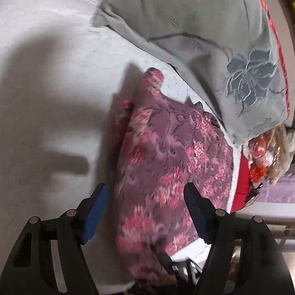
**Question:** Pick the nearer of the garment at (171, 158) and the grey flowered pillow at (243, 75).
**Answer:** the garment

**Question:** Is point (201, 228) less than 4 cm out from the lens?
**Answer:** no

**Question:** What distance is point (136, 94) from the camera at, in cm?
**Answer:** approximately 18.1 cm

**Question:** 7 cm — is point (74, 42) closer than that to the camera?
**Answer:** no

